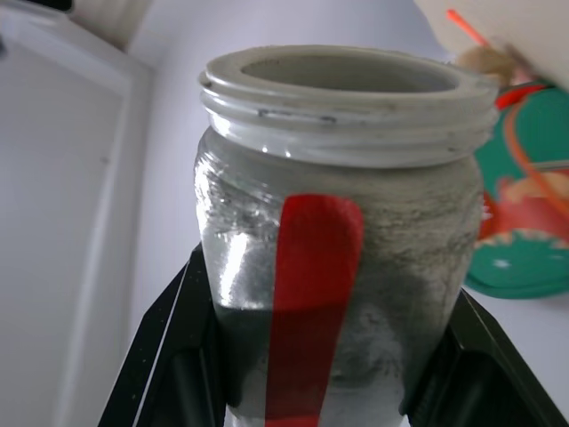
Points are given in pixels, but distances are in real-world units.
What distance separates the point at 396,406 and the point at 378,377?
1.2 cm

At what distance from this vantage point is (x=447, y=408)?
66mm

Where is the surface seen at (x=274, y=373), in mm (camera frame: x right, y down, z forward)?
(-2, 28, 61)

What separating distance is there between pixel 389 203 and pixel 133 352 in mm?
49

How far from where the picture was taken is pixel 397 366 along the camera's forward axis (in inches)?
2.41

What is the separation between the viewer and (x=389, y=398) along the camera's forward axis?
6.5 cm

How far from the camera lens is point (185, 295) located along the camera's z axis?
0.218 ft

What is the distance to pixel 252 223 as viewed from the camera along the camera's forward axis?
5.6cm

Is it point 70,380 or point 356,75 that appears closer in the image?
point 356,75

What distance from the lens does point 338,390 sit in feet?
0.201

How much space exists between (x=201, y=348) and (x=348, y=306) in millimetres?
25

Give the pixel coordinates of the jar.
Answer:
(342, 257)

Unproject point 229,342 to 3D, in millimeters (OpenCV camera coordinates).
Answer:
(-10, 23, 63)

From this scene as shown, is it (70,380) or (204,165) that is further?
(70,380)

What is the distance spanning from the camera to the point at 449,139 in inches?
2.21

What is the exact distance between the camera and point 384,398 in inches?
2.55
